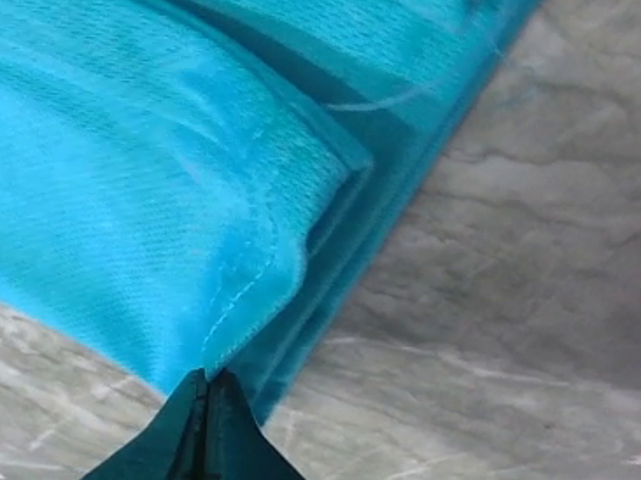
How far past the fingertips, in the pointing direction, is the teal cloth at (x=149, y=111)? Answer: Roughly 1.2 in.
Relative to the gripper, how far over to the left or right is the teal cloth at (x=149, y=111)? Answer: About 0.4 in left.
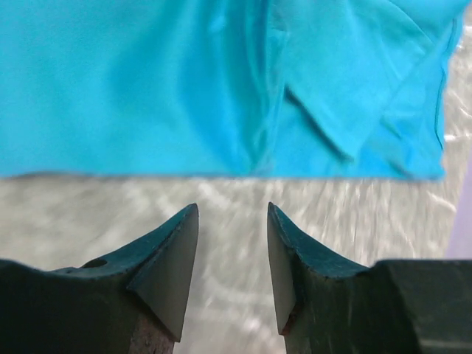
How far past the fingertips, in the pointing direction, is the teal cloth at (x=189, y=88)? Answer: Roughly 3.5 in.
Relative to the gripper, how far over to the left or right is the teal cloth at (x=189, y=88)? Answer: About 1.2 in left.
